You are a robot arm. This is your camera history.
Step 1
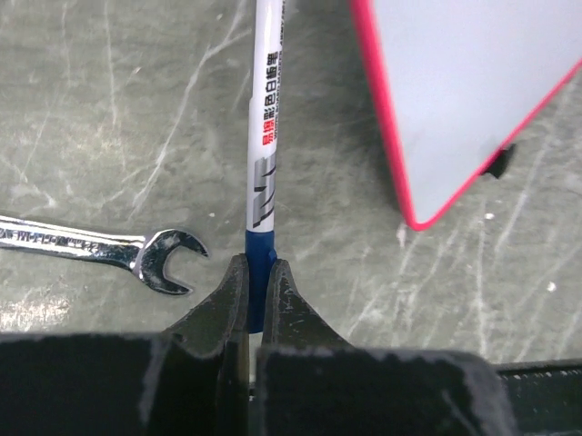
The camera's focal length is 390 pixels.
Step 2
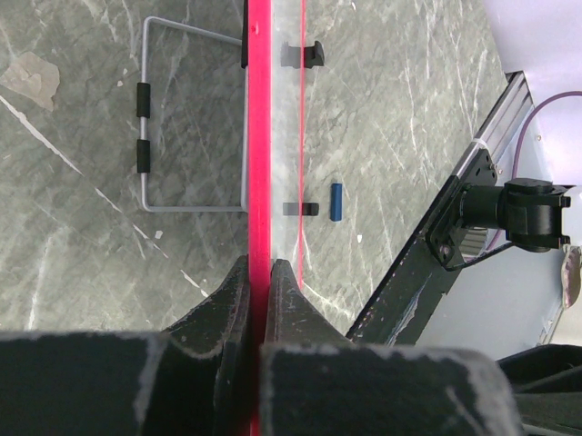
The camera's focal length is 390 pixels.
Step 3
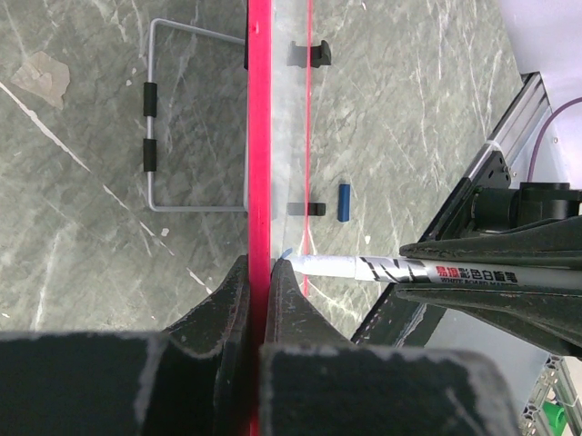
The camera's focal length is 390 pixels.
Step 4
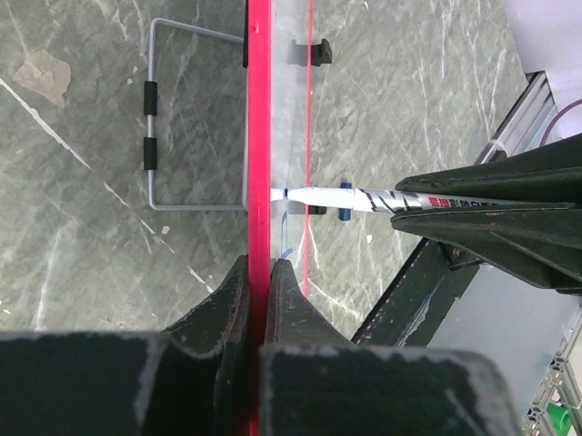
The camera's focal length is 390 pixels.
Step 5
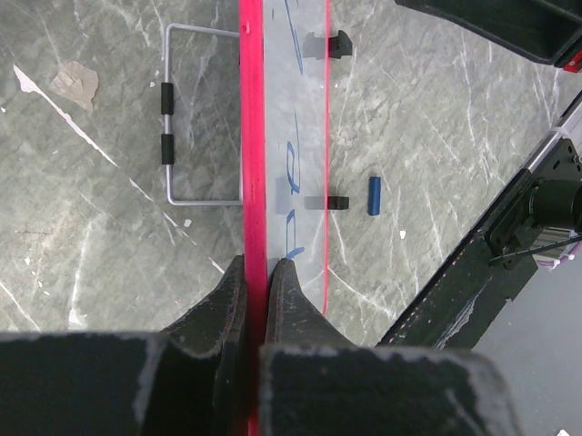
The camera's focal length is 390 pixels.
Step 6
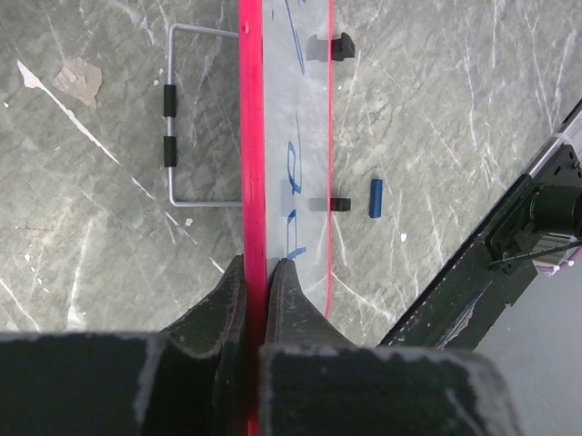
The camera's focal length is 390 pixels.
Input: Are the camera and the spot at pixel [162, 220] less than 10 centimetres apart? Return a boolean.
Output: False
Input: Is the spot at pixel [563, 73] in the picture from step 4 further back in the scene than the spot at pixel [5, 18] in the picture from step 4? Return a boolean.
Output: True
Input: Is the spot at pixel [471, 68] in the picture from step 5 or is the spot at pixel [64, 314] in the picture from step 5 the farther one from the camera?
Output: The spot at pixel [471, 68] in the picture from step 5
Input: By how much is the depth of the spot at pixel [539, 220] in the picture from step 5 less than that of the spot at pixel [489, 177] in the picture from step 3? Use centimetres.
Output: 9.1 centimetres
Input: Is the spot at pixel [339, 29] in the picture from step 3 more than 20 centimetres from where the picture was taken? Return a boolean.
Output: True
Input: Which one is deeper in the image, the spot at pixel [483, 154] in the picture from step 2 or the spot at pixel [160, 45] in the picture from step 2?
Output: The spot at pixel [483, 154] in the picture from step 2
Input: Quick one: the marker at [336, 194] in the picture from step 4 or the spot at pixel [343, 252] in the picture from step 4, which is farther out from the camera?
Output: The spot at pixel [343, 252] in the picture from step 4
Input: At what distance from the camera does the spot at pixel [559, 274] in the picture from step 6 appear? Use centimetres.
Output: ~58.1 centimetres
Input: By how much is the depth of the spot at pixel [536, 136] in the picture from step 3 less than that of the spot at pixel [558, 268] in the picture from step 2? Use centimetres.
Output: 18.3 centimetres
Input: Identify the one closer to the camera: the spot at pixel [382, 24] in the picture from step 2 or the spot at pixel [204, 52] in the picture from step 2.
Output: The spot at pixel [204, 52] in the picture from step 2
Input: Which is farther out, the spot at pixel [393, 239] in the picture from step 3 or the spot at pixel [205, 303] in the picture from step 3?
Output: The spot at pixel [393, 239] in the picture from step 3
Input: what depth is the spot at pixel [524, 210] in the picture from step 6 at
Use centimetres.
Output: ~52.1 centimetres
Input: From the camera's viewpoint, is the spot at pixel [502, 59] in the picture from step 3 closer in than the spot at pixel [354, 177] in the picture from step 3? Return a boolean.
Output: False
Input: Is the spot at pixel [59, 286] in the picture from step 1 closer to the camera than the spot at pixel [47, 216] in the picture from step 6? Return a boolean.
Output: True
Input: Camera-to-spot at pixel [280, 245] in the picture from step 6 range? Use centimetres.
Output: ~13.2 centimetres
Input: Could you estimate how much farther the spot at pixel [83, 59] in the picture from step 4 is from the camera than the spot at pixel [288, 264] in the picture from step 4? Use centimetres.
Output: ~15.1 centimetres
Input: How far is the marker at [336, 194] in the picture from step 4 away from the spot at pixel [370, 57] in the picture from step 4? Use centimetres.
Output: ~33.4 centimetres
